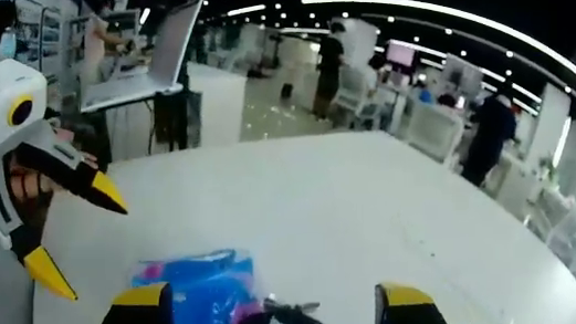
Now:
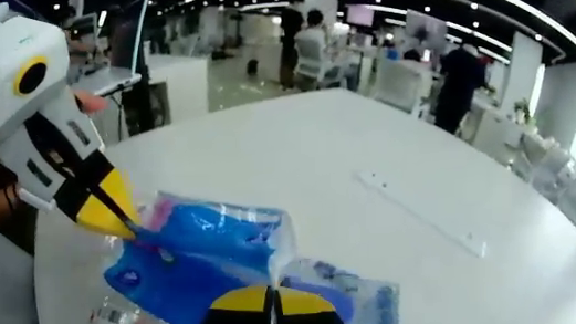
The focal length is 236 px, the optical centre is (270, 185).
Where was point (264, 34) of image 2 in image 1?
[301, 60]
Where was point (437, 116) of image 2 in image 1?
[465, 167]
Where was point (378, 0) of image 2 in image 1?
[416, 39]
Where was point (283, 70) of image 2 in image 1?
[317, 99]
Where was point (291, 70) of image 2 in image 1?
[328, 100]
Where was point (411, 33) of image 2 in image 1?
[447, 77]
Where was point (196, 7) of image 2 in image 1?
[237, 21]
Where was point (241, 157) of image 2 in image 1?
[288, 204]
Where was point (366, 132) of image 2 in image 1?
[411, 187]
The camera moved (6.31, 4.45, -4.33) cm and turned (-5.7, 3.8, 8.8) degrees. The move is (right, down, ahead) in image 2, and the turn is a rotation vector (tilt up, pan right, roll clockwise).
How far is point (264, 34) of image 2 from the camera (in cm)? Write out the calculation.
Match in image 1: (301, 60)
Lens distortion: too large to triangulate
Estimated depth ≈ 411.8 cm
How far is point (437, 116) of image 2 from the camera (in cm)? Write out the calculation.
Match in image 1: (465, 167)
Lens distortion: too large to triangulate
Estimated depth ≈ 194.7 cm
